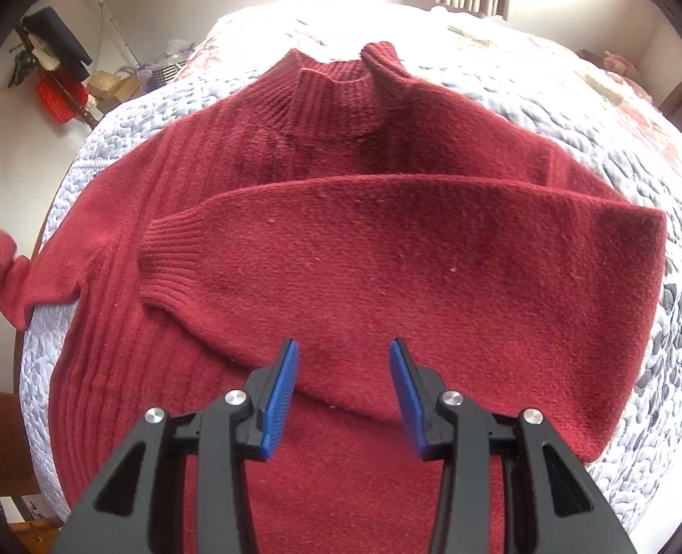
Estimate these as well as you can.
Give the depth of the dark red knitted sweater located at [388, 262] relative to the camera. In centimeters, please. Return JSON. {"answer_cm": 15.8}
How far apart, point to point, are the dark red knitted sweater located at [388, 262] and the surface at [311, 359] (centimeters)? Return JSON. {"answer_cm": 7.1}
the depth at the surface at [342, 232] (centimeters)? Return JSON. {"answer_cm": 16.6}
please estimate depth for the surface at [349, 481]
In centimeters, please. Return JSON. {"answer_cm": 13.0}
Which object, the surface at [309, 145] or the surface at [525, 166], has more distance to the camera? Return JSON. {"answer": "surface at [309, 145]"}
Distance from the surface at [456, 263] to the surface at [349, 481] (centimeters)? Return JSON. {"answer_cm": 14.1}
